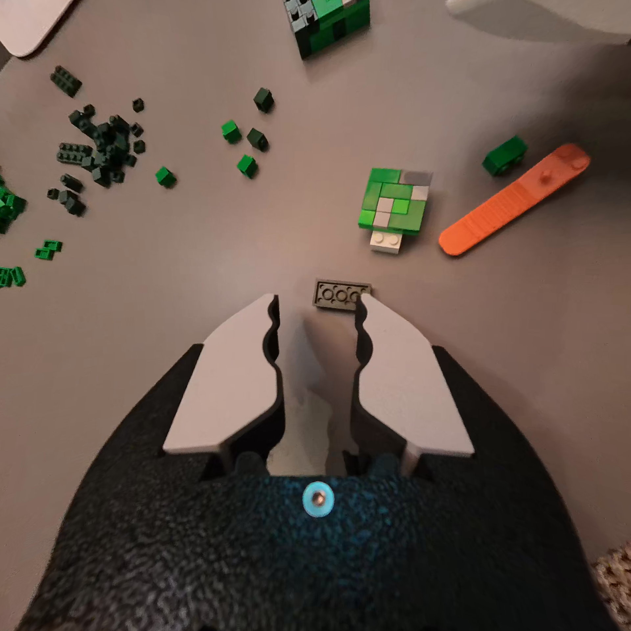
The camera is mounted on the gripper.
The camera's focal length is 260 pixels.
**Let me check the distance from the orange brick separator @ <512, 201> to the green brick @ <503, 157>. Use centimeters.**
Roughly 2.3 cm.

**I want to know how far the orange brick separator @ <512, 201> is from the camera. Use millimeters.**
I'd say 135 mm.

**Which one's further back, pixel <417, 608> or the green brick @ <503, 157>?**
The green brick @ <503, 157>.

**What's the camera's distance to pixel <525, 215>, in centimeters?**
About 13.9 cm from the camera.

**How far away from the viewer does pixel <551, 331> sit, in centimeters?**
It's about 13.1 cm away.

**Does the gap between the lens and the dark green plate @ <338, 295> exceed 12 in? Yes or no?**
no

